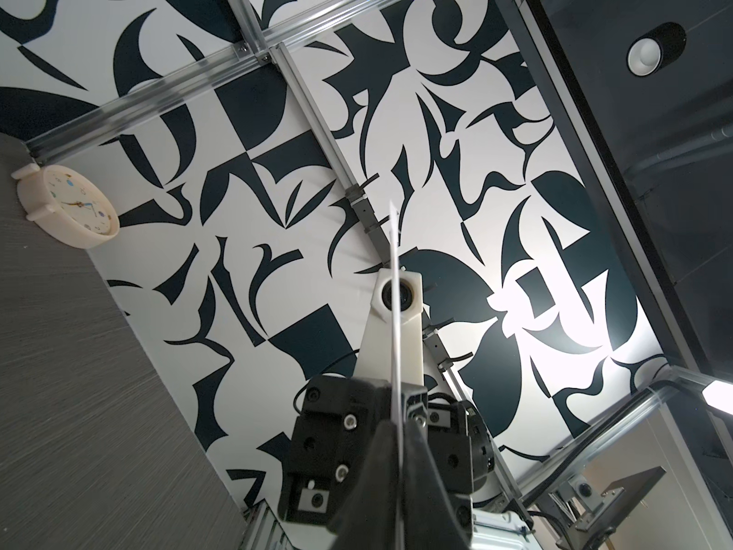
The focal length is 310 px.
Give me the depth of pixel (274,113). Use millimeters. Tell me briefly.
Along the camera's viewing axis, pixel (274,113) is 634 mm out.
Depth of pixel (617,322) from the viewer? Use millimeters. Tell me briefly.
The camera sees pixel (617,322) at a depth of 654 mm.
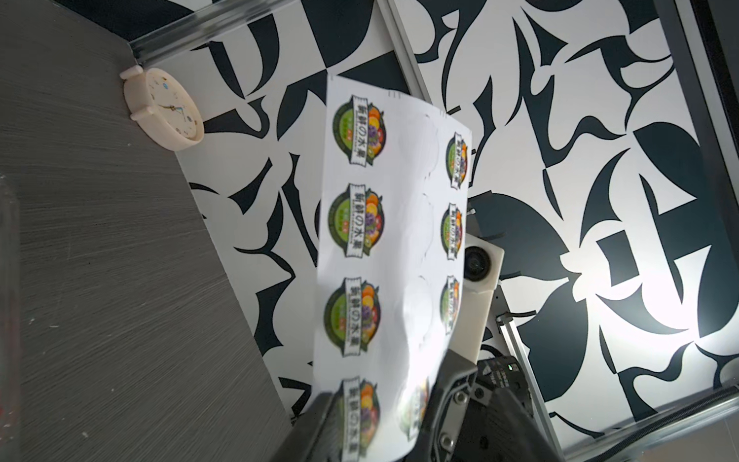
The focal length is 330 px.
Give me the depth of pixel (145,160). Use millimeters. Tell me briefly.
Along the camera's viewing axis, pixel (145,160) is 549 mm out.
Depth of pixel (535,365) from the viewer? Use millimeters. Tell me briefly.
The camera sees pixel (535,365) at a depth of 640 mm.
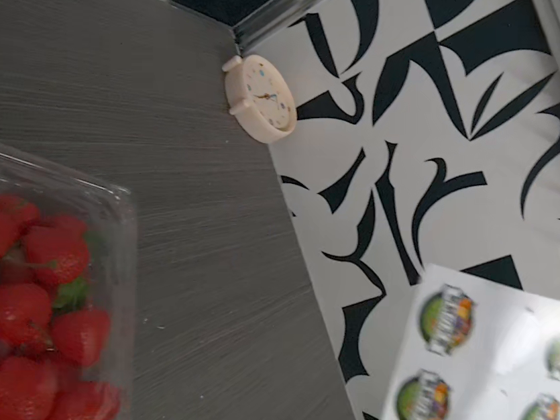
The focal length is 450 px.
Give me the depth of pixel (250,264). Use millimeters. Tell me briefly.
Along the camera's viewing axis, pixel (250,264) is 612 mm out.
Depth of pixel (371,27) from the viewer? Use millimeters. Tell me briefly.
The camera sees pixel (371,27) at a depth of 701 mm.
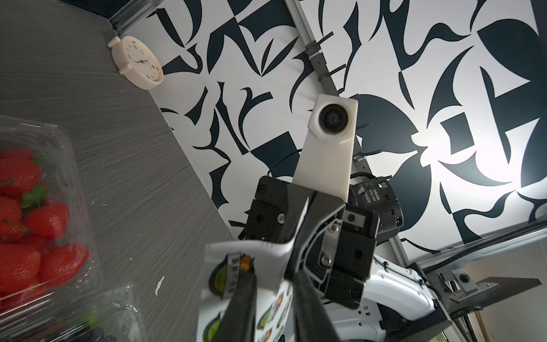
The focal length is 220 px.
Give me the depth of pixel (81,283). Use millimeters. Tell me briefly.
Along the camera's viewing axis, pixel (81,283) is 260 mm out.
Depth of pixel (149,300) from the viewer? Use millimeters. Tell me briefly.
The camera sees pixel (149,300) at a depth of 389 mm.
